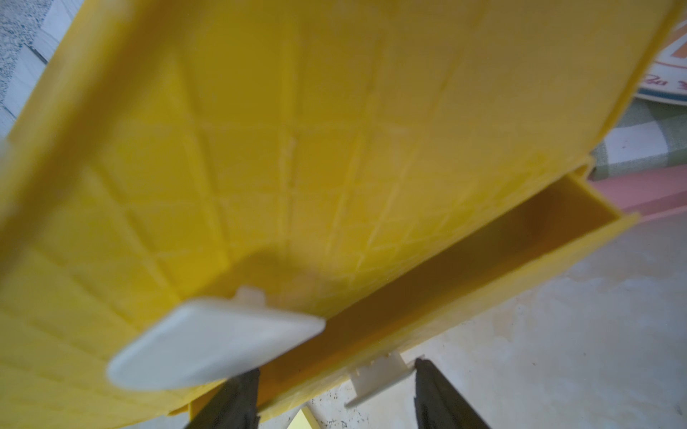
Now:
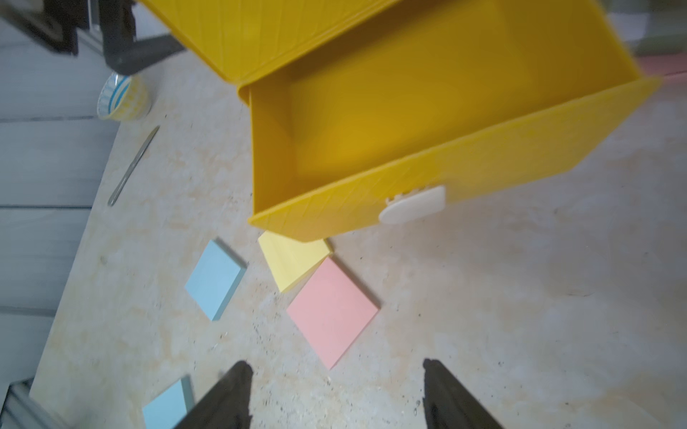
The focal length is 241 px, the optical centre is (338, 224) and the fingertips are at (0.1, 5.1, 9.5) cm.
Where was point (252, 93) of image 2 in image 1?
[192, 404]
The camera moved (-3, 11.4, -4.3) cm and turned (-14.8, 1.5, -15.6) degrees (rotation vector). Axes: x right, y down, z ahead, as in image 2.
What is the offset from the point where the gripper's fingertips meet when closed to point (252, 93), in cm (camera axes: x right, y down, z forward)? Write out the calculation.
In image 1: (192, 404)
Lens distortion: small, but non-square pixels can throw off triangulation
Depth ≈ 17.5 cm
Right of the camera ≈ -6.3 cm
Down from the camera ≈ -8.9 cm
From the fingertips = (right, down, depth) - fingertips = (-6.3, -8.9, 17.5) - (0.1, 5.1, 9.5) = (-6.4, -14.0, 8.0) cm
If I closed now, would that point be between the fingertips? no
